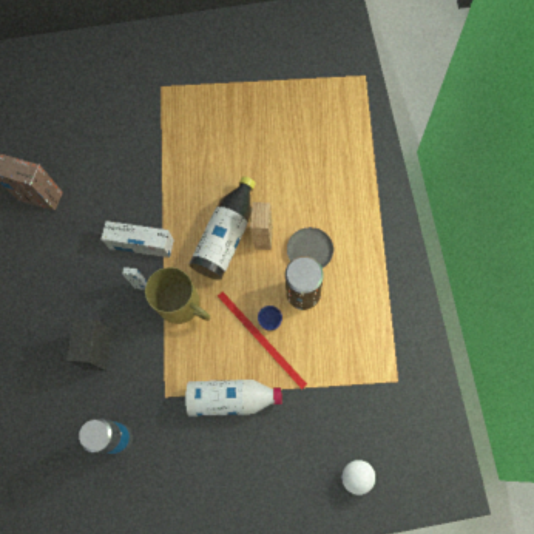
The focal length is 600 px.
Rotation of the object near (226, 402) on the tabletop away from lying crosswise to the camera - 1 deg
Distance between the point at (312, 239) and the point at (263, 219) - 0.140 m
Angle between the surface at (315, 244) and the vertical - 89 deg
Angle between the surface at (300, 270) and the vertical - 90 deg
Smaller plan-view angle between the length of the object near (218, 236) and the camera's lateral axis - 67 deg
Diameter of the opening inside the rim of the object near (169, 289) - 0.080 m
